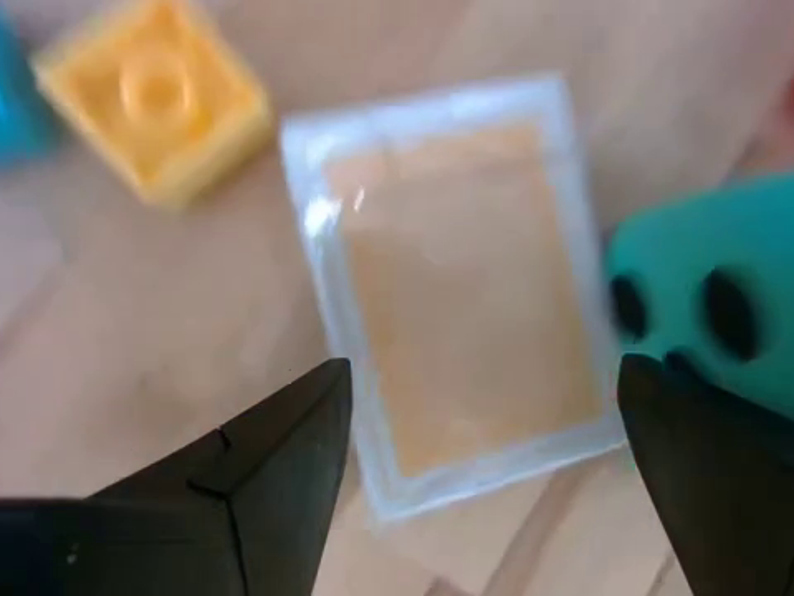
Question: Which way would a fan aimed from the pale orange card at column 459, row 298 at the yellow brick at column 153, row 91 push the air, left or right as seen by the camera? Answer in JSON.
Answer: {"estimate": "left"}

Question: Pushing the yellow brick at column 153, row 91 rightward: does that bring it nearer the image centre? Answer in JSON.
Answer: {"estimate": "yes"}

